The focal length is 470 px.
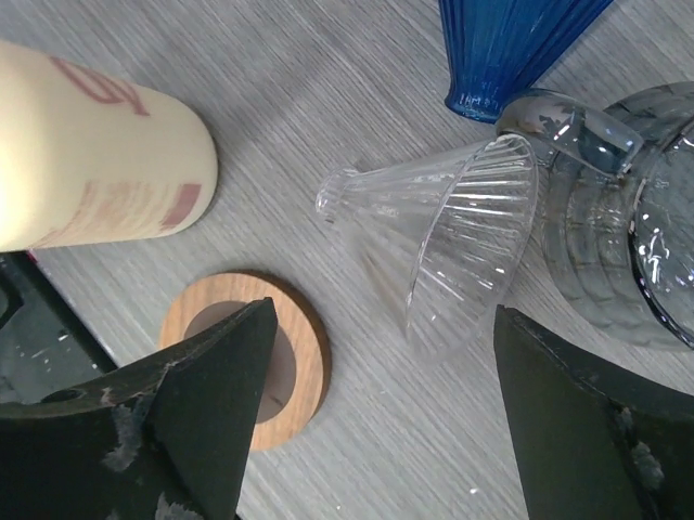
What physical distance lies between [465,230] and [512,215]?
0.076 feet

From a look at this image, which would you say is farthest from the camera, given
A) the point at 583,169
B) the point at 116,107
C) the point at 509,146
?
the point at 116,107

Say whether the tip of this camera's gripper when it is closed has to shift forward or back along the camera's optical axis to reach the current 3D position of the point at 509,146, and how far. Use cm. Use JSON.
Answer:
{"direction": "forward", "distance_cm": 2.7}

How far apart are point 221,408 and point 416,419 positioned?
6.34 inches

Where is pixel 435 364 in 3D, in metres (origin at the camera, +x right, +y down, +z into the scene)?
(0.046, 0.054, 0.240)

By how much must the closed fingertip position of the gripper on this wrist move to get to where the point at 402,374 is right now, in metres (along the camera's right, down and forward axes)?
(0.019, 0.043, 0.097)

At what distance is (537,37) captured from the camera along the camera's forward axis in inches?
6.61

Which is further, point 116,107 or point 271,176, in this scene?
point 271,176

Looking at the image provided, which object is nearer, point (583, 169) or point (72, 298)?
point (583, 169)

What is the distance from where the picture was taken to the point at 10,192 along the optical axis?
0.533ft

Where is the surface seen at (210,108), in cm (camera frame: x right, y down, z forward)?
(-7.4, -8.3, 26.3)

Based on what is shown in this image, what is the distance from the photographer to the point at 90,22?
281mm

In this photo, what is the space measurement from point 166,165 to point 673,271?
226 millimetres

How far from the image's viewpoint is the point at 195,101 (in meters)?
0.266

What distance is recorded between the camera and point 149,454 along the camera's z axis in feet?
0.255

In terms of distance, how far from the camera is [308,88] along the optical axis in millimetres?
244

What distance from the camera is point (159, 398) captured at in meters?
0.081

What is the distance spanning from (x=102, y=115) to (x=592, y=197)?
18.3 cm

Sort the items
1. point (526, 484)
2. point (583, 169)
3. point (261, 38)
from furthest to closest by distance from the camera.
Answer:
point (261, 38)
point (583, 169)
point (526, 484)

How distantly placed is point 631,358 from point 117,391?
217 mm

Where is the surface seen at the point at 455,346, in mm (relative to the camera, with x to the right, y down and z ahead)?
(56, 44, 235)

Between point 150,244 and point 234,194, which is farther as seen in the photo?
point 150,244

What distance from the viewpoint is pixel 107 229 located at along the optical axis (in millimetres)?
211

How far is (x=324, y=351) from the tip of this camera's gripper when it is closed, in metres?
0.108

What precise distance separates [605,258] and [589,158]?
35 millimetres

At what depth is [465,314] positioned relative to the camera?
0.760ft

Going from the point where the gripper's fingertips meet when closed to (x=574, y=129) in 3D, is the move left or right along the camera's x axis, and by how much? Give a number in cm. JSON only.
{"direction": "right", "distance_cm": 5.8}
